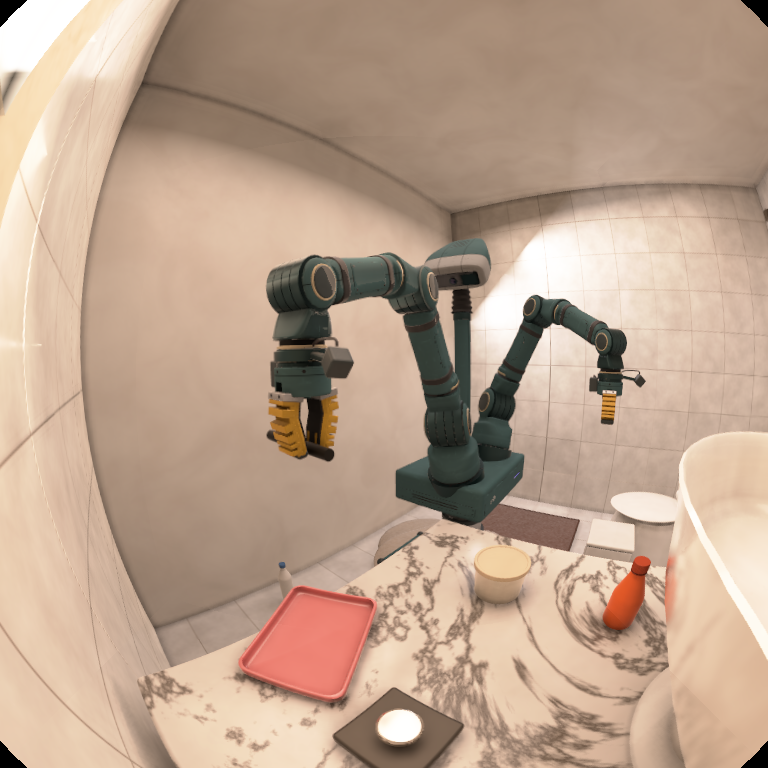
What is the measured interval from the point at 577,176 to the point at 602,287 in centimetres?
90.5

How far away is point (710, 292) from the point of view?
1.354 metres

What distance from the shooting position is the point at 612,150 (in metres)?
1.303

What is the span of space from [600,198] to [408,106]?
5.629 feet

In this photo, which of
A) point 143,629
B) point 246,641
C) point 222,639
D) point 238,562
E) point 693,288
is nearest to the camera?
point 246,641

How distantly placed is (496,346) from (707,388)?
1866mm

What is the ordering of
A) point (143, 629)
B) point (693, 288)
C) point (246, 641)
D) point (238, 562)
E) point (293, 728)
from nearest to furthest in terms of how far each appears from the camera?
1. point (293, 728)
2. point (246, 641)
3. point (143, 629)
4. point (238, 562)
5. point (693, 288)

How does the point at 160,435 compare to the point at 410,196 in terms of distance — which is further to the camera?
the point at 410,196

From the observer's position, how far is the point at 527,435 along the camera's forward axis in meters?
2.500

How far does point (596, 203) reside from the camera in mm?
1864

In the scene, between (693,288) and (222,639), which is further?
(693,288)

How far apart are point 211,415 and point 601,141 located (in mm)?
2761

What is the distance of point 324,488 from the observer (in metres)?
1.796

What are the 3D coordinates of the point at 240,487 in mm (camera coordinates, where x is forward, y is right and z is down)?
(1387, -705, 508)

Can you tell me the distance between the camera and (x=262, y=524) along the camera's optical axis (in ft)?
4.842

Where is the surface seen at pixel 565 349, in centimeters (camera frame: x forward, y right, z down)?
(223.2, 145.1, -27.6)

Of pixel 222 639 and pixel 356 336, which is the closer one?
pixel 222 639

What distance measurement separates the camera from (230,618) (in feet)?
3.815

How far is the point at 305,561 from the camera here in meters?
1.687

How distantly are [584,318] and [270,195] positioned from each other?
1.557 metres

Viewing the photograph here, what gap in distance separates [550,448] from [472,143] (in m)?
2.397

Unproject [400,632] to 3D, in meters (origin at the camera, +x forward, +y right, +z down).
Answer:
(0.393, 0.026, 0.394)

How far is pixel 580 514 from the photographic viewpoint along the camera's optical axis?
2097 mm
